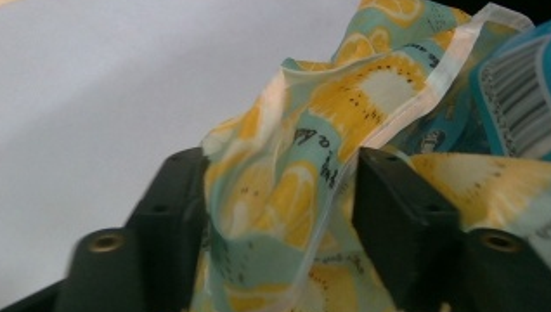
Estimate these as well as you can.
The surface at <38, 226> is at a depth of 7.6 in.
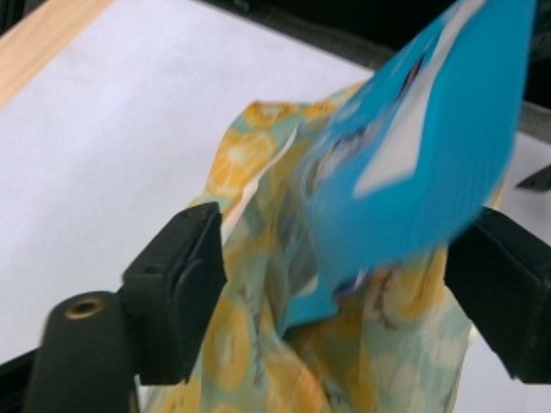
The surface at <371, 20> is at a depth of 47.5 in.
